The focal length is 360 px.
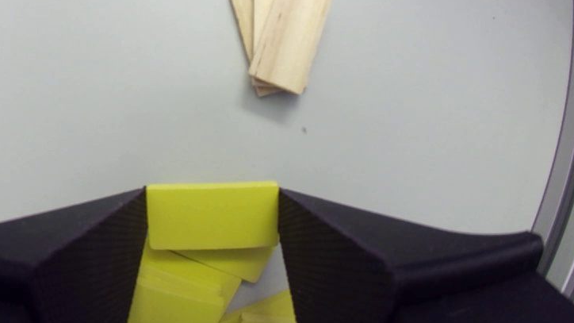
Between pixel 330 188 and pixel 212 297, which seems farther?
pixel 330 188

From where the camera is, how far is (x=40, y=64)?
0.351 feet

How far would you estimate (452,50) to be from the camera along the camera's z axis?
143 millimetres

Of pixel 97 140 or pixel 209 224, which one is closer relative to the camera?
pixel 97 140

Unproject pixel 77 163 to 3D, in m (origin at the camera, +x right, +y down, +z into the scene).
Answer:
(-0.075, 0.003, 0.115)

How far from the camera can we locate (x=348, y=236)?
83mm

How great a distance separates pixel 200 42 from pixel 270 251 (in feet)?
0.260

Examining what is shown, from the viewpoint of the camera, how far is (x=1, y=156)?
0.353 ft

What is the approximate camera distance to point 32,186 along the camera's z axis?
0.367 ft

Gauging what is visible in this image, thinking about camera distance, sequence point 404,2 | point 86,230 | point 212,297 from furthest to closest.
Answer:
1. point 404,2
2. point 212,297
3. point 86,230

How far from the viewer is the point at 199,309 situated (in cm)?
10.9

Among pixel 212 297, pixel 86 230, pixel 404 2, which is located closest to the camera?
pixel 86 230

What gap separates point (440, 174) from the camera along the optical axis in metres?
0.148

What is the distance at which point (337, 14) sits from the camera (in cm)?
13.0

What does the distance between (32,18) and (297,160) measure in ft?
0.379

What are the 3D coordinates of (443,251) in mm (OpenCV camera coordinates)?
(33, 19, 69)

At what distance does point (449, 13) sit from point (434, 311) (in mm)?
131

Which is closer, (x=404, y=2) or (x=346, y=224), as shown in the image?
(x=346, y=224)

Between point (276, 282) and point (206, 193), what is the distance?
0.045 meters

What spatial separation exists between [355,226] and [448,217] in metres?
0.084

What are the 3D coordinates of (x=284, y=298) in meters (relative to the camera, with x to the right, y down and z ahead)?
(0.001, 0.053, 0.134)

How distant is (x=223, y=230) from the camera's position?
5.71 inches

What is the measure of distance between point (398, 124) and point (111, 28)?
116mm
